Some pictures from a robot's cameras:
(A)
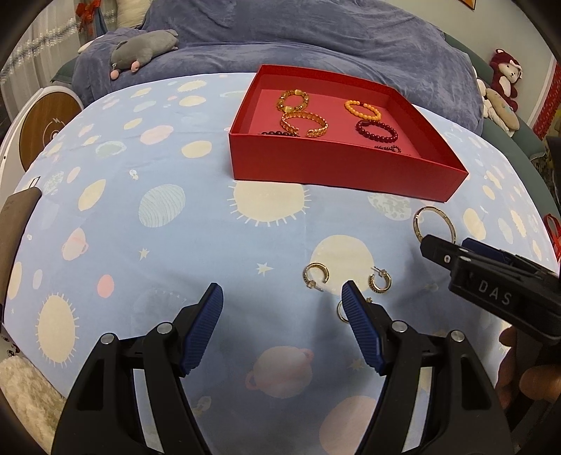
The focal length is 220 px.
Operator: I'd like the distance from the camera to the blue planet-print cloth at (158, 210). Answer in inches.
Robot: 6.5
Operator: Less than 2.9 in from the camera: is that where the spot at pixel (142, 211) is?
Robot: nope
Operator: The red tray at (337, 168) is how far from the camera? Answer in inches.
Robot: 6.9
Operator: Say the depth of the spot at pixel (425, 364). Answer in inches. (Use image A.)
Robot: 2.3
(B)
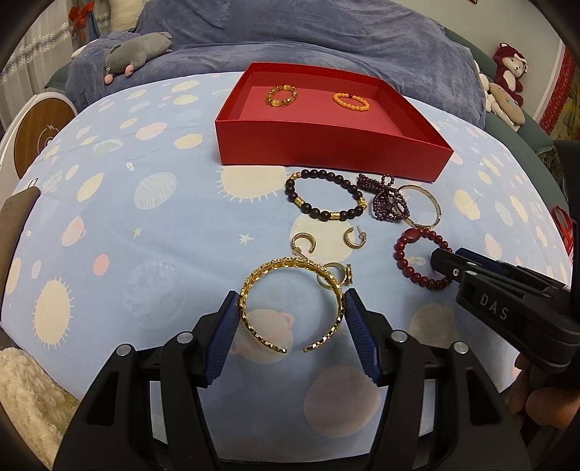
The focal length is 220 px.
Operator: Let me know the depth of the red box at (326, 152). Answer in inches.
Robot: 7.6
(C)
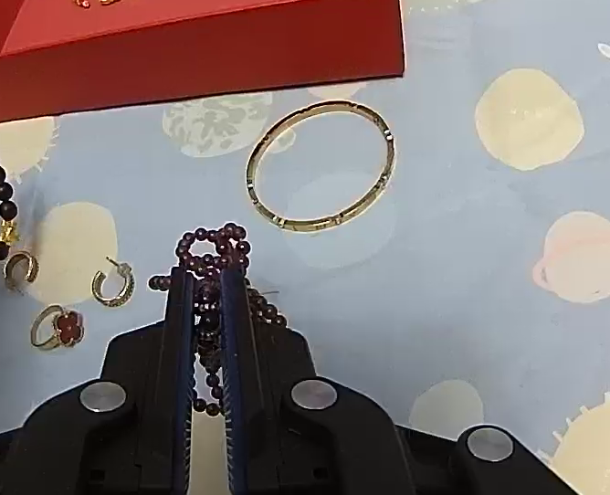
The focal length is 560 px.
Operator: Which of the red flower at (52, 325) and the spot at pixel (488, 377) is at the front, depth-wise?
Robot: spot at pixel (488, 377)
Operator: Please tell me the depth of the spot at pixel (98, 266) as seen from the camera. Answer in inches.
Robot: 8.9
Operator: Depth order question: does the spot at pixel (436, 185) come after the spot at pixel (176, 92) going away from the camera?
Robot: nope
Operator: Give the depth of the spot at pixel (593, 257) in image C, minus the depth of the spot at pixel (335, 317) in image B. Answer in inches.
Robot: 2.1
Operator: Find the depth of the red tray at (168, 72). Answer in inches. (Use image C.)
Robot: 9.2
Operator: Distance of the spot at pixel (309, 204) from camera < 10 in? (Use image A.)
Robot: yep
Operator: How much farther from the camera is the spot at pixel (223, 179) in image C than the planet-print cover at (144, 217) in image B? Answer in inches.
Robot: 2.7
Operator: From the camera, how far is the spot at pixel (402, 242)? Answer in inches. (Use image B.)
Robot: 6.5
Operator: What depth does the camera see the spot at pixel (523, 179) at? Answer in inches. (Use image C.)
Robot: 8.1
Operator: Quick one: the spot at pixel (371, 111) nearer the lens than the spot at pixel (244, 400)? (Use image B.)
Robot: nope
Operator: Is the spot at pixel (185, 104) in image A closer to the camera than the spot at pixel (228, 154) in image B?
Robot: nope
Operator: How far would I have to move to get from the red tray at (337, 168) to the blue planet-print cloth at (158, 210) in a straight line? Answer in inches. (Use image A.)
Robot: 6.2
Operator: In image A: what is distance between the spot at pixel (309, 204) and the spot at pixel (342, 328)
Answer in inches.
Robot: 4.0
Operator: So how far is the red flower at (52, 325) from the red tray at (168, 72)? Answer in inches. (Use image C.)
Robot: 4.7
